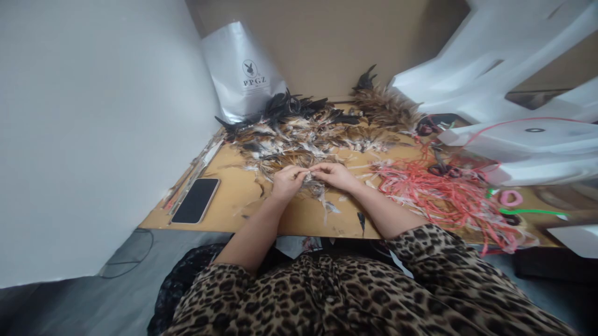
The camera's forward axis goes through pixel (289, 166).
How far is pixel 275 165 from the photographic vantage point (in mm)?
449

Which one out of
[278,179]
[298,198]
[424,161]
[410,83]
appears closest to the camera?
[278,179]

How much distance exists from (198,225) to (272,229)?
0.19 meters

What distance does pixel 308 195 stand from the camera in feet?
1.26

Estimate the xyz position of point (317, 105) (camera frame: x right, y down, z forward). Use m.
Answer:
(0.123, -0.360, 0.654)

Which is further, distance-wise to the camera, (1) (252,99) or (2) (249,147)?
(1) (252,99)

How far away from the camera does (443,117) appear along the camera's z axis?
535 mm

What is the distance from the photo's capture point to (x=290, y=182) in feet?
1.05

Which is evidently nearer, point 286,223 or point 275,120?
point 286,223

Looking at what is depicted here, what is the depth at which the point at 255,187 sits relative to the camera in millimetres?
423

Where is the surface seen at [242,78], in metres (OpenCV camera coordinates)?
(-0.156, -0.382, 0.481)

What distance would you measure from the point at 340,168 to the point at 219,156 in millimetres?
426

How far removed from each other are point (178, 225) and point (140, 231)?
1169 mm

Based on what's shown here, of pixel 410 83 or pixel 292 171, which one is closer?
pixel 292 171

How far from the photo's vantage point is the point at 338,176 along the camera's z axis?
1.074 ft

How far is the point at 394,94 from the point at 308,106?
335 mm

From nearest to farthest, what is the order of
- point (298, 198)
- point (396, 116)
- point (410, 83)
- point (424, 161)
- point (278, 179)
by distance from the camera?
point (278, 179) < point (298, 198) < point (424, 161) < point (396, 116) < point (410, 83)

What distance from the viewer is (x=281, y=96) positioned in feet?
1.89

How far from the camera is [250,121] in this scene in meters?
0.61

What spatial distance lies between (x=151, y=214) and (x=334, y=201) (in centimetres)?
49.3

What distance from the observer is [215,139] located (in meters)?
0.60

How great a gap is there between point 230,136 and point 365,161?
512 mm

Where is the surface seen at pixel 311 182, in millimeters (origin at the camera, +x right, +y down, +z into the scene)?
(58, 58, 392)
